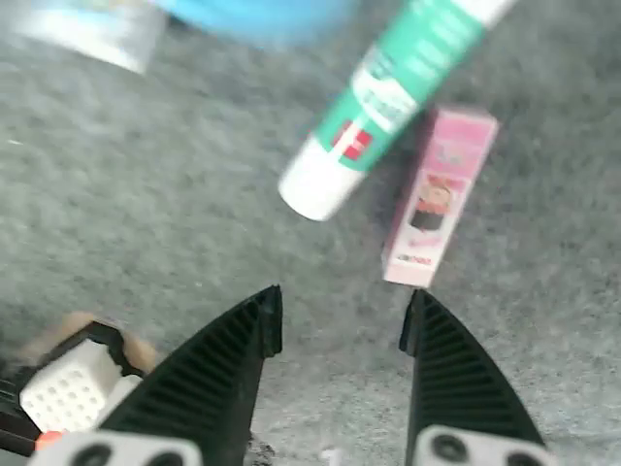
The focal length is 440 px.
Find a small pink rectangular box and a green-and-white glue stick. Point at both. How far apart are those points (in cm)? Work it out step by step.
Small pink rectangular box: pixel (440, 194), depth: about 13.3 cm
Green-and-white glue stick: pixel (388, 88), depth: about 11.4 cm
Difference in the image plane: about 3.2 cm
Depth difference = 13.3 - 11.4 = 1.9 cm
Distance = sqrt(difference in the image plane^2 + depth difference^2) = sqrt(3.2^2 + 1.9^2) = 3.7 cm
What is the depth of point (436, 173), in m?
0.130
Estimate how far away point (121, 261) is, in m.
0.180
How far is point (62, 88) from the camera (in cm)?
14.3
